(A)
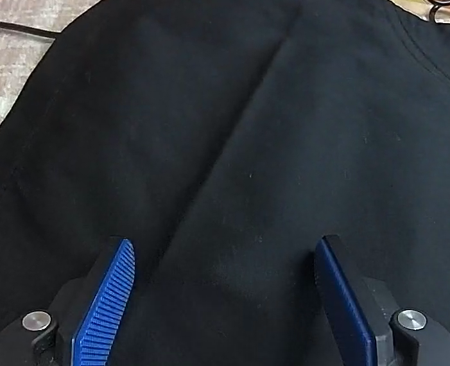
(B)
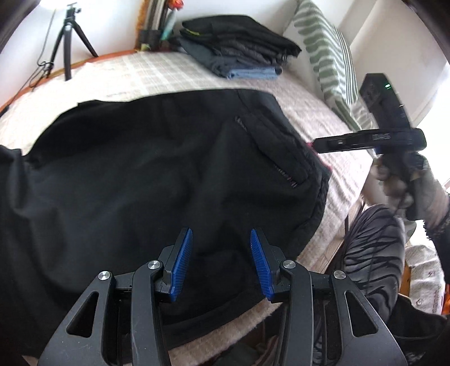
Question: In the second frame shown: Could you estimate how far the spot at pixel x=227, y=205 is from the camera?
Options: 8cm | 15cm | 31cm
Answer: 15cm

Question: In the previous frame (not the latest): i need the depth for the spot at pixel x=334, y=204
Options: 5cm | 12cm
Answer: 12cm

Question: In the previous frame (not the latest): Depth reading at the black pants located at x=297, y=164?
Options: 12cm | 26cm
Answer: 12cm

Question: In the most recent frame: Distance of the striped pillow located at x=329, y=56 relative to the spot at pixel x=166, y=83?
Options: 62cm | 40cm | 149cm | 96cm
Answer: 62cm

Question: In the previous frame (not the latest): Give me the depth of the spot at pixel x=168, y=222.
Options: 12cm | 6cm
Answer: 12cm

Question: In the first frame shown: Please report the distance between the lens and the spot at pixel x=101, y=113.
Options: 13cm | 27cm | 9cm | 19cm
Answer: 13cm

